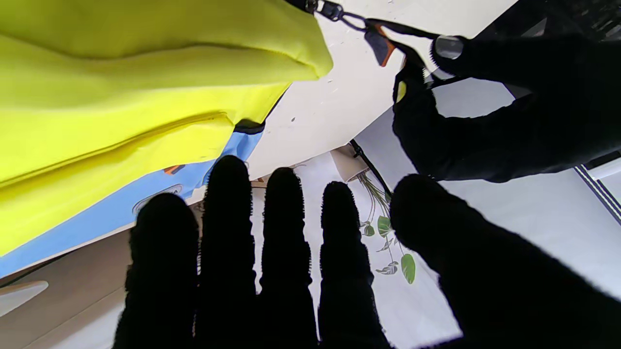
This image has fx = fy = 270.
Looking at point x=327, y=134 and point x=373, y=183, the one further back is point x=373, y=183.
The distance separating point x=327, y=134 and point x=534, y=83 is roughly 542 millimeters.
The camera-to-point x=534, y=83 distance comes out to 139 millimeters.
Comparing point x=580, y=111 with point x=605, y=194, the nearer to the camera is point x=580, y=111.
